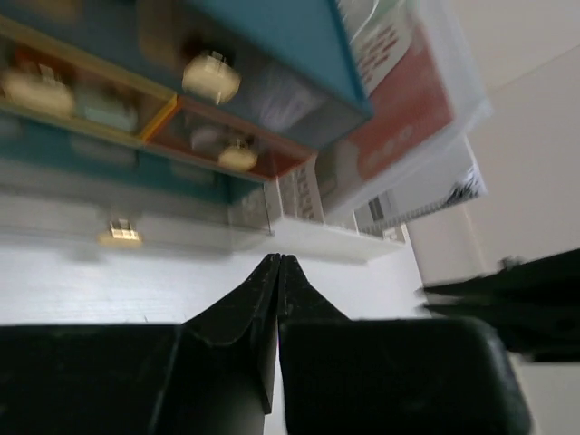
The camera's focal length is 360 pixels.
The surface at <284, 62> and the surface at <317, 222>: which of them is farther from the lens?
Answer: the surface at <317, 222>
How far off is the surface at <284, 253> from whoever took this picture in centimetres?
Answer: about 54.3 centimetres
Checking: how far is the surface at <539, 412> from my camera right now in centimetres?
Answer: about 65.0 centimetres
Depth reading at the surface at <351, 265> in centimetres?
Answer: about 65.5 centimetres
